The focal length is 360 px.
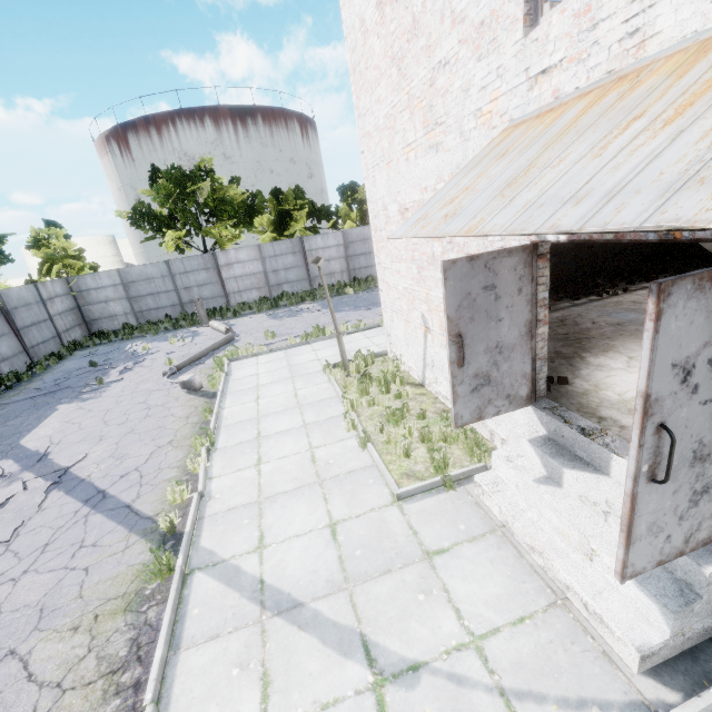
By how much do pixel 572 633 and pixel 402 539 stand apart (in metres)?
1.95

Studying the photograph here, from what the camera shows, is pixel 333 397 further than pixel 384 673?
Yes

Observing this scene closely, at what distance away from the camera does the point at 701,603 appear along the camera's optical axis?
2.93 metres

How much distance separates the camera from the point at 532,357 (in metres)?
4.72

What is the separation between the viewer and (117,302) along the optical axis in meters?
22.7

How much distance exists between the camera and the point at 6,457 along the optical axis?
8656 millimetres

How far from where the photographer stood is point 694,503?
8.22 feet

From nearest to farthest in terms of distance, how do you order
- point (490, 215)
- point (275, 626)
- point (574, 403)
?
point (490, 215) < point (275, 626) < point (574, 403)

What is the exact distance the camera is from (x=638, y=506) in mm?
2340

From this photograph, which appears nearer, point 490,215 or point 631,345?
point 490,215

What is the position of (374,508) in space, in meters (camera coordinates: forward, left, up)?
(5.21, -0.27, -2.24)

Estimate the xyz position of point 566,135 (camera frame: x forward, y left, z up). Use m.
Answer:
(2.62, -1.55, 1.63)

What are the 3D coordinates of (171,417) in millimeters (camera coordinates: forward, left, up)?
(9281, 4800, -1610)

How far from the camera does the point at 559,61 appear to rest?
3334 mm

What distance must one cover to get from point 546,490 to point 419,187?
209 inches

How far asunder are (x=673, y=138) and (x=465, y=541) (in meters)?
4.36

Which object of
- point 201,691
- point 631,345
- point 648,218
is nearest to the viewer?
point 648,218

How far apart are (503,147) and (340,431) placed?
5.56 meters

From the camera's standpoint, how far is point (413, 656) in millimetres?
3389

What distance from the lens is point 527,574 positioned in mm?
3949

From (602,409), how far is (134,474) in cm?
815

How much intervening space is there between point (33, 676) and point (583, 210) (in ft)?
21.2

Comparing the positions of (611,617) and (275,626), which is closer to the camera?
(611,617)
